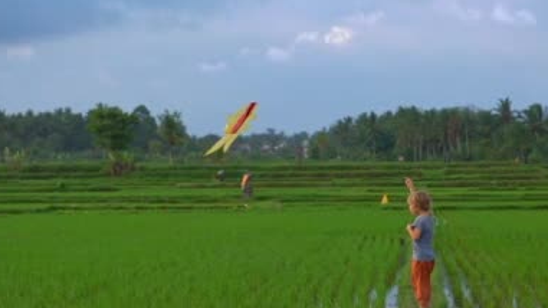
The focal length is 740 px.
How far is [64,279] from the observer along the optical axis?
323 inches

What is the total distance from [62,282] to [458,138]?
2466 inches

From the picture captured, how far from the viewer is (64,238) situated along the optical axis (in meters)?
14.1

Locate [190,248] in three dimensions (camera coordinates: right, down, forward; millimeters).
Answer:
(-1326, 1499, 11683)

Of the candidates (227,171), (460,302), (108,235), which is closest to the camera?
(460,302)

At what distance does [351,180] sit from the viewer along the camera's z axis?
38021 millimetres

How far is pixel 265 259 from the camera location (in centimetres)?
987

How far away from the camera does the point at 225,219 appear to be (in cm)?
1912

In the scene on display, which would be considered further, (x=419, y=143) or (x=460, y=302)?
(x=419, y=143)

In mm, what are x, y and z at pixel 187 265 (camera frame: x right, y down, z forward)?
(-1108, 1432, 9423)

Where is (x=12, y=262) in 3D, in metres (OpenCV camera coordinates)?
(-3.53, 1.47, 9.94)

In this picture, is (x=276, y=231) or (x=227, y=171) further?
(x=227, y=171)

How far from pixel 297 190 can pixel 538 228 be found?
17.6m

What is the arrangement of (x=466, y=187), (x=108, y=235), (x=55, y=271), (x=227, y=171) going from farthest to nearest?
1. (x=227, y=171)
2. (x=466, y=187)
3. (x=108, y=235)
4. (x=55, y=271)

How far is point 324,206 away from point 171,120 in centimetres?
3314

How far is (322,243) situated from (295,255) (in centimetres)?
191

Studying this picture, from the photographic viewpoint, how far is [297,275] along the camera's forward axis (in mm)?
8359

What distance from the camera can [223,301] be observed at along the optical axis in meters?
6.64

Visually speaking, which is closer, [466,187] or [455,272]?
[455,272]

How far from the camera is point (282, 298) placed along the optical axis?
6.81m

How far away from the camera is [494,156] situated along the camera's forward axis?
60509 mm

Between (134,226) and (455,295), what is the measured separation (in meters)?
10.9

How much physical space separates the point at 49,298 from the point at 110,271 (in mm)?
1988
